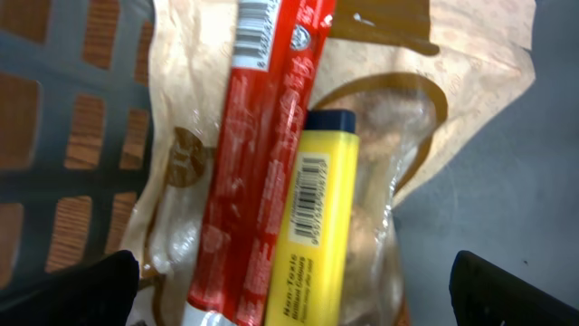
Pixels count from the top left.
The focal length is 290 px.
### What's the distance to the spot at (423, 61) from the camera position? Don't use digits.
ten centimetres

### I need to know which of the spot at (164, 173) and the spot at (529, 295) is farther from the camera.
the spot at (164, 173)

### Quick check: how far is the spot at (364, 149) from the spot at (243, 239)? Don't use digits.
five centimetres

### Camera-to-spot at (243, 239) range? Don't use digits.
ten centimetres

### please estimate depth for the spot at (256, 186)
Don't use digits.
ten centimetres

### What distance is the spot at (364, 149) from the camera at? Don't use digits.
ten centimetres

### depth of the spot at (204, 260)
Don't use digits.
ten centimetres

